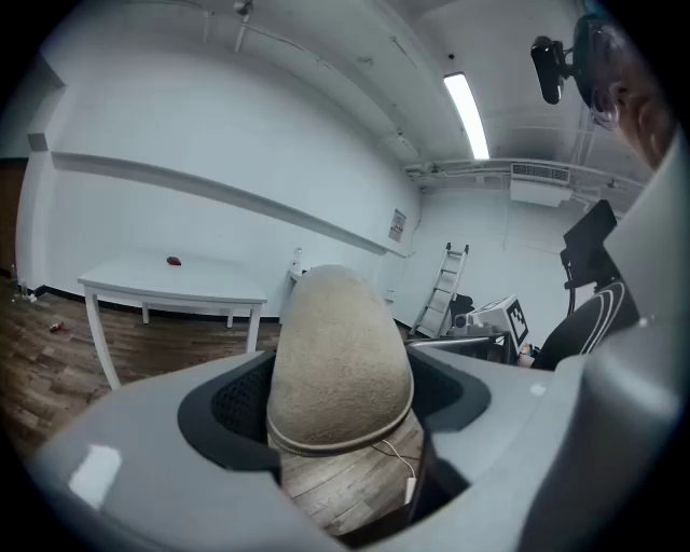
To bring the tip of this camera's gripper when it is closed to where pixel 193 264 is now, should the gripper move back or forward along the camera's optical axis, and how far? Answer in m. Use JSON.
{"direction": "forward", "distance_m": 0.814}

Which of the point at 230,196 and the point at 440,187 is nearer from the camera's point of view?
the point at 230,196

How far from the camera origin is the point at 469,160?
167.4 centimetres

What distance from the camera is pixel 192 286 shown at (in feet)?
2.101

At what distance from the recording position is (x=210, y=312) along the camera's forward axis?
58.42 inches

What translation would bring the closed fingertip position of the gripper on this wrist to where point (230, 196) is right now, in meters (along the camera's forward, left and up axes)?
(1.125, 1.055, 0.782)

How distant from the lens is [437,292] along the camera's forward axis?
270.7cm

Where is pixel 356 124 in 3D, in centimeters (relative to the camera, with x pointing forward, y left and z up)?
(168.7, -16.3, 199.9)

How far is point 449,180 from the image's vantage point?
2.372 metres

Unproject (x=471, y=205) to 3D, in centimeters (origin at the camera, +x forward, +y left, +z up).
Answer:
(232.3, -226.4, 125.1)

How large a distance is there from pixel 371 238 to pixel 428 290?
1.490 meters

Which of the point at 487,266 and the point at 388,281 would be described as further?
the point at 388,281

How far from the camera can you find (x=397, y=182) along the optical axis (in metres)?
2.439

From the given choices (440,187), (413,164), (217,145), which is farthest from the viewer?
(440,187)

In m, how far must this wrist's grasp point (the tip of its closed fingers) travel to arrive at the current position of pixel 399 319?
3.382

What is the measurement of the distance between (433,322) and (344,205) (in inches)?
97.14

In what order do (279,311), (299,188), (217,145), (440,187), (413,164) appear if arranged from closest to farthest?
(217,145) < (299,188) < (279,311) < (413,164) < (440,187)

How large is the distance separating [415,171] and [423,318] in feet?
8.686

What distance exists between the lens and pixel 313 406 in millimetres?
51

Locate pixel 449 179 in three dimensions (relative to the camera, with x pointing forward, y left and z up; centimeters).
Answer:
(232.7, -184.6, 169.6)

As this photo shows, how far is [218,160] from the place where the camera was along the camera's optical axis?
99.4 cm

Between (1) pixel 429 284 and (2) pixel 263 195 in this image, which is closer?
(2) pixel 263 195

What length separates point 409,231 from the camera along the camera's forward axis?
3.005m

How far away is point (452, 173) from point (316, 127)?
2116 millimetres

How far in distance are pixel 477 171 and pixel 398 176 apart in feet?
4.116

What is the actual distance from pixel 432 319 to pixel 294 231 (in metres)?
2.681

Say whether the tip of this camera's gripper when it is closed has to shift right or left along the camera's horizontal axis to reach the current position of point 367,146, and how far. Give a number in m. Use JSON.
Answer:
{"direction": "right", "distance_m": 0.311}
